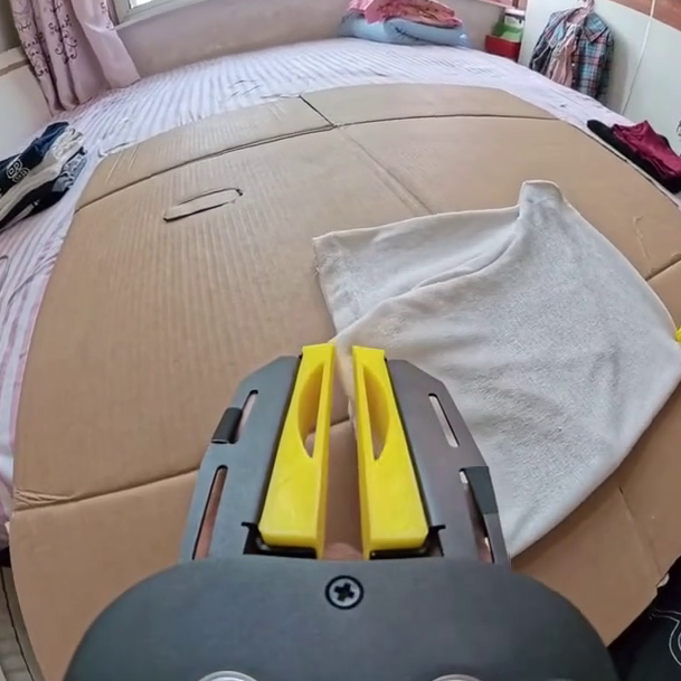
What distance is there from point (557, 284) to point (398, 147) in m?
0.415

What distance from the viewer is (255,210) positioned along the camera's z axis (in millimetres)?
441

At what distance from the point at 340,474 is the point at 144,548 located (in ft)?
0.610

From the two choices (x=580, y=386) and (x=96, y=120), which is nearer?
(x=580, y=386)

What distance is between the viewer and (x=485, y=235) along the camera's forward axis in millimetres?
361

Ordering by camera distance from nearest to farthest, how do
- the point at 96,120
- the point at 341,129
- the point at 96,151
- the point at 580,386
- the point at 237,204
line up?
the point at 580,386 → the point at 237,204 → the point at 341,129 → the point at 96,151 → the point at 96,120

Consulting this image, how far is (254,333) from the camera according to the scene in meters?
0.319

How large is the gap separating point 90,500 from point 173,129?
943 millimetres

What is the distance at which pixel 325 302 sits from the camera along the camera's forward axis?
0.339 metres

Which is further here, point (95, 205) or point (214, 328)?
point (95, 205)

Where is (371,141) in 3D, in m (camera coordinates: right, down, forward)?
(0.065, -0.401, 0.564)

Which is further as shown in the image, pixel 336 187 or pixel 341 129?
pixel 341 129

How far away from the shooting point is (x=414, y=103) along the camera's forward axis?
71.8 centimetres

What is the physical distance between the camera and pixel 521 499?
0.209 metres

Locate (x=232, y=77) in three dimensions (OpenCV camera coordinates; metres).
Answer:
(-0.511, -1.266, 1.152)

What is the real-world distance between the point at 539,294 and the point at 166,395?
409 mm

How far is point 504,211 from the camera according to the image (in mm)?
379

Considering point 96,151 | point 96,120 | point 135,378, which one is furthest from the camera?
point 96,120

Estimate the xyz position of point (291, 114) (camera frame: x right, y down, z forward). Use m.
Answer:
(-0.122, -0.575, 0.680)

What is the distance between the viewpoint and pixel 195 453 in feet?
0.825

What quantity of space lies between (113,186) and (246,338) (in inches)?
23.47

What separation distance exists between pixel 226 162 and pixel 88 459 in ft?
1.837

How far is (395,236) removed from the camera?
366 millimetres
